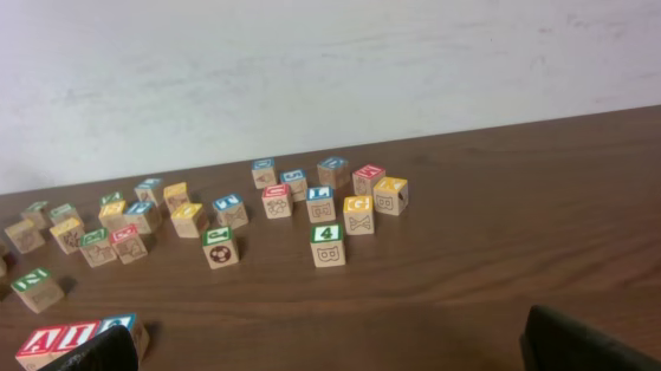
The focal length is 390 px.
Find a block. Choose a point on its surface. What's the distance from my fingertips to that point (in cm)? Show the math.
Where the fingertips would meet: at (316, 351), depth ≈ 9.5 cm
Block: at (328, 248), depth ≈ 36.6 cm
Ahead = object depth - fingertip depth = 36.6 - 9.5 = 27.1 cm
Right of the fingertips ≈ 1.0 cm
Down from the fingertips ≈ 0.1 cm
Total distance = sqrt(ahead^2 + right^2 + down^2) = sqrt(27.1^2 + 1.0^2 + 0.1^2) = 27.1 cm
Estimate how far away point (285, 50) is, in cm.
54.8
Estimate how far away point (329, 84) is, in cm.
57.1
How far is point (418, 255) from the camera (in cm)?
37.1
